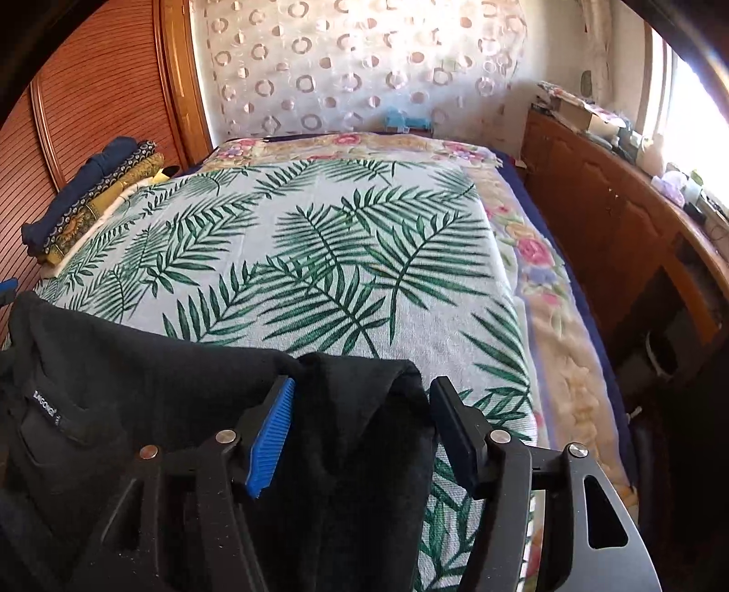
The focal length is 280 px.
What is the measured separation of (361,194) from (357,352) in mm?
161

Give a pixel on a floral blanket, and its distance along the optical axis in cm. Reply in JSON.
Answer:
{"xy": [538, 273], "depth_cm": 54.3}

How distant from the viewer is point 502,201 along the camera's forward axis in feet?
2.567

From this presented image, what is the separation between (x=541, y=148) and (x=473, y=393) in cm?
187.5

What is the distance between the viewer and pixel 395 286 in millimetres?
169

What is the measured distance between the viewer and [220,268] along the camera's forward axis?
0.187 m

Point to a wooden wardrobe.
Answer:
(100, 91)

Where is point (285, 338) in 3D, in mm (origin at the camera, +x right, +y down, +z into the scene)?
(-43, 15, 149)

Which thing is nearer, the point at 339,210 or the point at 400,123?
the point at 339,210

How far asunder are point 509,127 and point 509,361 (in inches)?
81.24

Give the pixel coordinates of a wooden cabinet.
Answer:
(615, 219)

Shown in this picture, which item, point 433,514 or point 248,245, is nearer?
point 433,514

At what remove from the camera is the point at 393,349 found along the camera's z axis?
0.466 ft

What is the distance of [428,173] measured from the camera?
269mm

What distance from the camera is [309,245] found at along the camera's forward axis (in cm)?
19.7

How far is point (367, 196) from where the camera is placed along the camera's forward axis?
0.239 m

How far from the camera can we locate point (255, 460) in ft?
0.216

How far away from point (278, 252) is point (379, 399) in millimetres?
133

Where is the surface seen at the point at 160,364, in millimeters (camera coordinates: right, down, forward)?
(-107, 29, 118)
